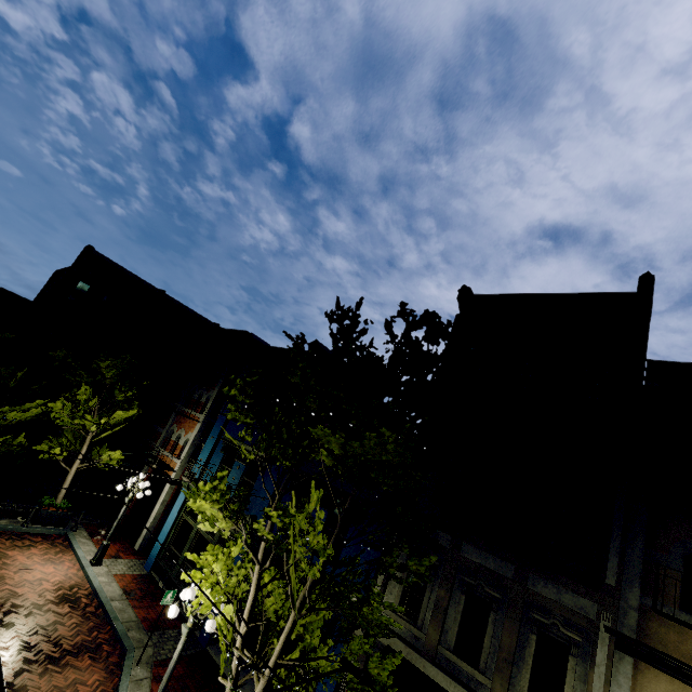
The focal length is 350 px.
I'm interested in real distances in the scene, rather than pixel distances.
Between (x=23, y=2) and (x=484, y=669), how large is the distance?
127 metres

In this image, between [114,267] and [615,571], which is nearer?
[615,571]

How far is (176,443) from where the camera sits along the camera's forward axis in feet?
63.6

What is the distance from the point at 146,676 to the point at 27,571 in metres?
6.34

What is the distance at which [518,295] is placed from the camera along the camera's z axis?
36.8ft

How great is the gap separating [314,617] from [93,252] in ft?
80.5

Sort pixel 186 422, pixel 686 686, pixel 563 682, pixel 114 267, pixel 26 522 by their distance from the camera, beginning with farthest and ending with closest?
pixel 114 267 > pixel 186 422 > pixel 26 522 > pixel 563 682 > pixel 686 686

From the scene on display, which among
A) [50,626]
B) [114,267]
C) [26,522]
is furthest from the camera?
[114,267]

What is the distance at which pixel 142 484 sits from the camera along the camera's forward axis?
14648mm

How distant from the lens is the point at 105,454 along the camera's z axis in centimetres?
1670

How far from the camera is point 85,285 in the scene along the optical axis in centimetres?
2273

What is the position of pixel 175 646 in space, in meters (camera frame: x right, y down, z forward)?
(-5.54, 9.76, 11.26)

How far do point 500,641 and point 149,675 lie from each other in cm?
956

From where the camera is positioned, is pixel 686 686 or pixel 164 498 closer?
pixel 686 686

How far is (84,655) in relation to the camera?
9.70 metres

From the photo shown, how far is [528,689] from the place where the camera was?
739 cm

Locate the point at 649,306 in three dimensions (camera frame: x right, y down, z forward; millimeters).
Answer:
(7985, -1039, 9109)

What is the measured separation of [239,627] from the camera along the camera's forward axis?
26.1ft

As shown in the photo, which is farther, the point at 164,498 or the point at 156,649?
the point at 164,498

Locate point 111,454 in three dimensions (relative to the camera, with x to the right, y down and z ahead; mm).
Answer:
(-11428, 5305, 16891)

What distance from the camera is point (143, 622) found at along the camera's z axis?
38.7 feet

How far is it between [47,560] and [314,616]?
11.9 meters

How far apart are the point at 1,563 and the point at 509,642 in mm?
16275
